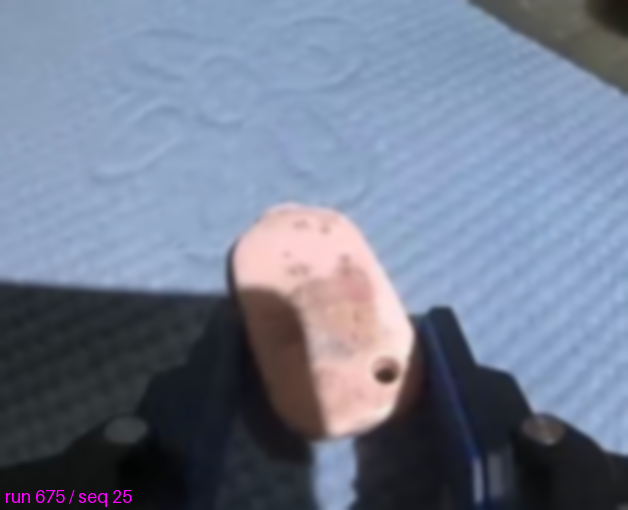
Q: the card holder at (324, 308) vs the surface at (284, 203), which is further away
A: surface at (284, 203)
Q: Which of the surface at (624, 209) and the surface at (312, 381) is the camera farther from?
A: surface at (624, 209)
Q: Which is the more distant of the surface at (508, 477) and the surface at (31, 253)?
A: surface at (31, 253)
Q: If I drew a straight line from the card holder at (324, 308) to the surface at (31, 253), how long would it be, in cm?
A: 8.4
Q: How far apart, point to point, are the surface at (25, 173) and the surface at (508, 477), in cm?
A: 15.2
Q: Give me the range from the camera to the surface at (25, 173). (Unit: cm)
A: 15.4
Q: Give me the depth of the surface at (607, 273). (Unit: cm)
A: 14.0
